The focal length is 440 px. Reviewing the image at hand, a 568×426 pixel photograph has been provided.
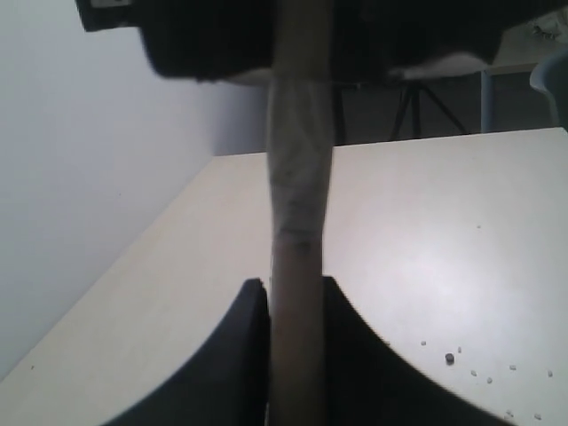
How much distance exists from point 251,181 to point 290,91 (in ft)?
2.50

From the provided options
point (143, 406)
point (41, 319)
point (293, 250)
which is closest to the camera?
point (143, 406)

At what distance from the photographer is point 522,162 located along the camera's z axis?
0.71 meters

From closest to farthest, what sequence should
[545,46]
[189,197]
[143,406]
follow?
[143,406], [189,197], [545,46]

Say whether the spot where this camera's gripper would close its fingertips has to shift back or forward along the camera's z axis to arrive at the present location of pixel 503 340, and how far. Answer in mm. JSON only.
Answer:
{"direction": "forward", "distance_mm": 280}

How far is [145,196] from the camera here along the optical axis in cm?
73.6

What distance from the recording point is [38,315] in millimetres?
523

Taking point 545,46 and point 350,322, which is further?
point 545,46

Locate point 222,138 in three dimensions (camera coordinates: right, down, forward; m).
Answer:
(-0.143, -0.130, 1.041)

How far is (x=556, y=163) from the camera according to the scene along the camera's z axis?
68.6 centimetres

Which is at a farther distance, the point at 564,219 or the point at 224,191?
the point at 224,191

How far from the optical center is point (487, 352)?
15.39 inches

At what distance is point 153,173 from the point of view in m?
0.76

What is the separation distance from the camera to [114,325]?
1.717 ft

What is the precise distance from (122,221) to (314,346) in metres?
0.65

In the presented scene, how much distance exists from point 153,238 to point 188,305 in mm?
210

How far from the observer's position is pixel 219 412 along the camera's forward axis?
0.06m

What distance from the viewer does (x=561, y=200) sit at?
590 millimetres

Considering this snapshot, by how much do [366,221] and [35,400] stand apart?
446 mm

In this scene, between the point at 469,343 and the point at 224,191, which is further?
the point at 224,191

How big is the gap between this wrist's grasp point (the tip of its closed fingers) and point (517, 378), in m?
0.33

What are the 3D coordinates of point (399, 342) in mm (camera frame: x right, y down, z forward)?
(112, 142, 419)

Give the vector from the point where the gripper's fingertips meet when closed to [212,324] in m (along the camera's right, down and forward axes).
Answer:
(-0.080, 0.115, 0.372)

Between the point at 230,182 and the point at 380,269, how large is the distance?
41.6cm

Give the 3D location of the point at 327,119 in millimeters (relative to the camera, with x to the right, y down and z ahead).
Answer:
(9, -15, 86)

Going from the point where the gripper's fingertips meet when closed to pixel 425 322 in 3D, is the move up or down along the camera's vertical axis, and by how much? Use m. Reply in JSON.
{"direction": "down", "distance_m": 0.096}

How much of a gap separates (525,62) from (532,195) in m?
0.82
